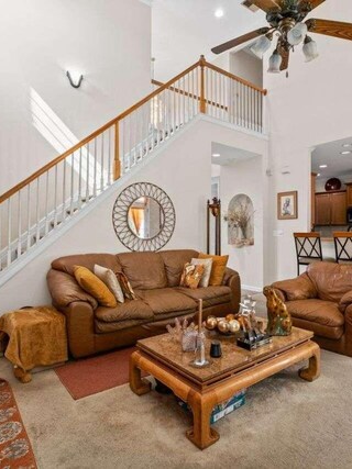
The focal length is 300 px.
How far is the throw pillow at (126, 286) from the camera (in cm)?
338.3
